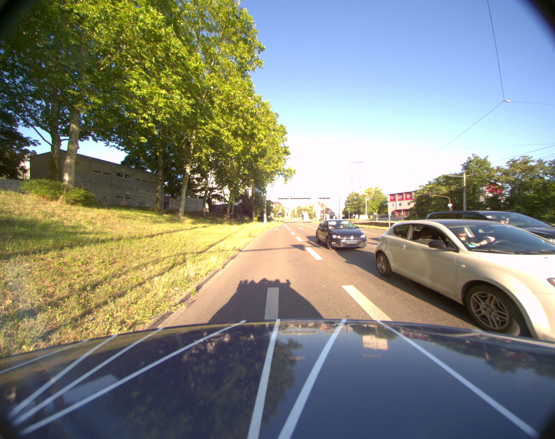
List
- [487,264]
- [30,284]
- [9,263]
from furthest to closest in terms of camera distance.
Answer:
[9,263] > [30,284] > [487,264]

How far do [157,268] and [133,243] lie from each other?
303cm

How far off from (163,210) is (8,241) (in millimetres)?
26399

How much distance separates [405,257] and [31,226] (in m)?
11.6

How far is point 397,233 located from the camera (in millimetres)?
4676

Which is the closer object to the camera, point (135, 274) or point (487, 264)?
point (487, 264)

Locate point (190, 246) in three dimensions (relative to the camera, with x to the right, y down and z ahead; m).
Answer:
(-4.55, 1.28, 10.09)

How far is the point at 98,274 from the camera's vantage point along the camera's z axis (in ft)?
16.2

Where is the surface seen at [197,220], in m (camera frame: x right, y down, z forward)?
(-9.21, -0.10, 22.17)

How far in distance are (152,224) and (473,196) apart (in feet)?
200

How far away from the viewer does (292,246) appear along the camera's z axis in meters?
11.7

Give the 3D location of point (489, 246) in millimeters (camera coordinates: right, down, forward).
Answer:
(4063, 484, 3751)

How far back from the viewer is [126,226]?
1105 cm

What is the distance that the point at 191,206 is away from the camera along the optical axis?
1509 inches

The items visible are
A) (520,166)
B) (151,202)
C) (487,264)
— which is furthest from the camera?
(520,166)

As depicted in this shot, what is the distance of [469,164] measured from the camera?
43812 mm

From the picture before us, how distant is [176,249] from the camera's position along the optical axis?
29.5 feet

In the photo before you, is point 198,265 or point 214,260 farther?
point 214,260

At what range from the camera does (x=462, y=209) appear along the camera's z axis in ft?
151

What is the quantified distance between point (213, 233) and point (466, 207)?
5668cm

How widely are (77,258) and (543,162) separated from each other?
209 ft

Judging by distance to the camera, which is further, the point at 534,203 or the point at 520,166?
the point at 520,166

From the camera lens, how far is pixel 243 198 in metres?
49.7
